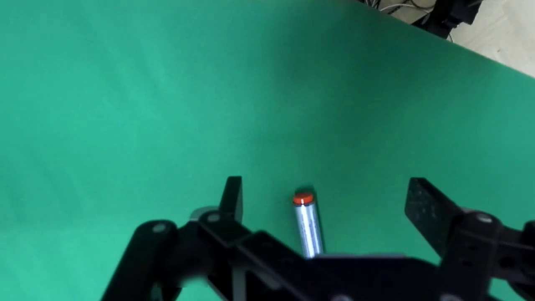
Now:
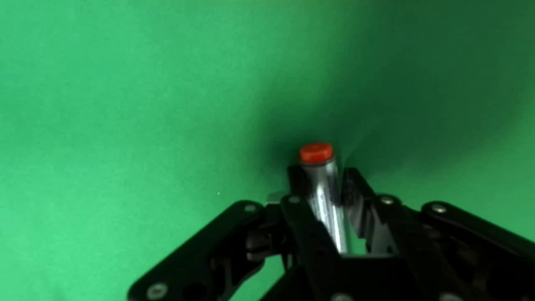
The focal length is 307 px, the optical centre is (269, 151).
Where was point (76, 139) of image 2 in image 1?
[133, 207]
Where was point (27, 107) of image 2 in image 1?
[104, 189]
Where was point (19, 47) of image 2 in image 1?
[103, 155]
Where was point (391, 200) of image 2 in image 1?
on the gripper
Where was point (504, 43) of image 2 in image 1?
[381, 131]
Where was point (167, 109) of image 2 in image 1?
[190, 184]
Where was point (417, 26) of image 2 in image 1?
[330, 126]
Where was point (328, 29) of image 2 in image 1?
[281, 131]
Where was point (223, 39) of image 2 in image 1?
[222, 141]
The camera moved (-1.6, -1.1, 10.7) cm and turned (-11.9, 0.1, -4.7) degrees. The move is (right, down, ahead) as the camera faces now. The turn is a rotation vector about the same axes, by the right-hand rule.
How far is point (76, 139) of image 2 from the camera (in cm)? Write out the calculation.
In image 1: (133, 207)
Lens distortion: small
Corrected for the turn = (133, 207) rotated by (11.9, -0.1, 4.7) degrees = (133, 132)
Disparity in x = 133 - 76 = 57 px
Pixels from centre = 133 - 269 = -136 px
Depth = (focal length · move right - pixels from centre · move ahead) / disparity = (307 · (-1.6) - (-136) · 10.7) / 57 = (-491.2 - (-1455.2)) / 57 = 964 / 57 = 16.9 cm
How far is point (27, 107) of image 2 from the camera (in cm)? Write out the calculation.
In image 1: (104, 189)
Lens distortion: small
Corrected for the turn = (104, 189) rotated by (11.9, -0.1, 4.7) degrees = (103, 111)
Disparity in x = 103 - 27 = 76 px
Pixels from centre = 103 - 269 = -166 px
Depth = (focal length · move right - pixels from centre · move ahead) / disparity = (307 · (-1.6) - (-166) · 10.7) / 76 = (-491.2 - (-1776.2)) / 76 = 1285 / 76 = 16.9 cm
